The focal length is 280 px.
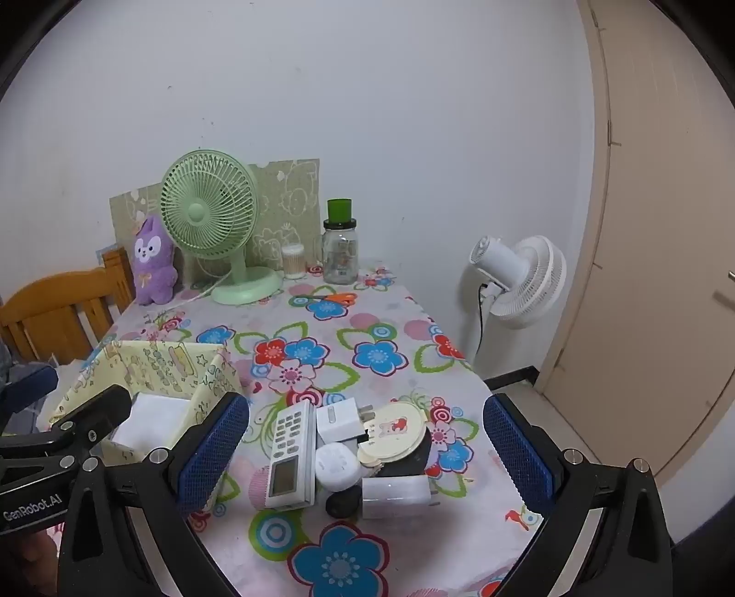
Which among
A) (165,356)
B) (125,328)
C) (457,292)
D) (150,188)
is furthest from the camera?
(457,292)

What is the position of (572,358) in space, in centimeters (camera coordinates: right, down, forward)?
(94.2, 20.0, 102.5)

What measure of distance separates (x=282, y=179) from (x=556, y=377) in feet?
4.557

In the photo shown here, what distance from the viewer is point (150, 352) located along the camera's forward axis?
274 millimetres

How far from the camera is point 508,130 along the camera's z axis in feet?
2.147

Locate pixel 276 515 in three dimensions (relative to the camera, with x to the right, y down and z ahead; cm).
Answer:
(-8.1, 18.6, 20.4)

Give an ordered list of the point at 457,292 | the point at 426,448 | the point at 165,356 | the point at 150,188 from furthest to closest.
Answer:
the point at 457,292
the point at 150,188
the point at 165,356
the point at 426,448

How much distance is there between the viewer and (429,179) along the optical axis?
69.8 cm

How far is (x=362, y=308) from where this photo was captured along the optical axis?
536mm

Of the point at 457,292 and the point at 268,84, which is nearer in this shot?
the point at 268,84

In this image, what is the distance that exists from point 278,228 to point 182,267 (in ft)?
0.938

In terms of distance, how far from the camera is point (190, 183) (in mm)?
382

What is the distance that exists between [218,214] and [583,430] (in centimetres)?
154.6

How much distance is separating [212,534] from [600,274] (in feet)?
4.304

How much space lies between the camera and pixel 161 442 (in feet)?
0.804

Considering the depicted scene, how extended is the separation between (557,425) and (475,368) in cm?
53.8

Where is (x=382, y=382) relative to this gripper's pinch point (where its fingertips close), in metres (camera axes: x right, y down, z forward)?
(0.023, 0.053, 0.237)

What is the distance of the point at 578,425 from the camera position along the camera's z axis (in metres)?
0.978

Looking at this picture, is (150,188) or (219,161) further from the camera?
(150,188)

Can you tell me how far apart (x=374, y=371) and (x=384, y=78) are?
0.687 m

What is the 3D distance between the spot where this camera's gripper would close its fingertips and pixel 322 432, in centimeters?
16.9

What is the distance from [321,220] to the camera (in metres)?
0.688

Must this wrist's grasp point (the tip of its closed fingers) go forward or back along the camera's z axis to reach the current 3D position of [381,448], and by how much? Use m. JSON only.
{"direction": "forward", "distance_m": 0.124}

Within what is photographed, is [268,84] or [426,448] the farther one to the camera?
[268,84]

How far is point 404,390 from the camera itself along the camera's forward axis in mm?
355

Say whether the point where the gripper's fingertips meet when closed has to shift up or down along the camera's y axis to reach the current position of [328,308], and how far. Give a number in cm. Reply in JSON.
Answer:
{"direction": "up", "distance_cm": 4.7}

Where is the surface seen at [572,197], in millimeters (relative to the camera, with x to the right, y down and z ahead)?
(821, -462, 825)
